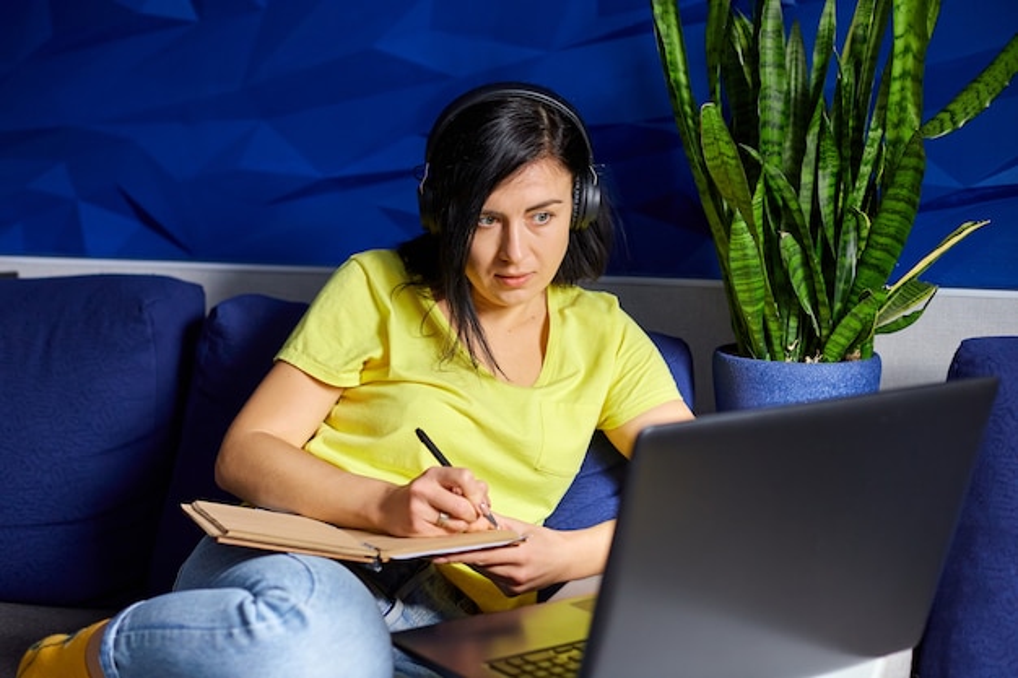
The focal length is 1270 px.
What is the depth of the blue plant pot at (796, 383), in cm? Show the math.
Edges: (712, 378), (881, 378)
Actual size ≈ 22.9 cm
Apparent size = 881 - 712 = 169 px
Distance from the camera = focal length × actual size / apparent size = 1270 × 22.9 / 169 = 172.1 cm
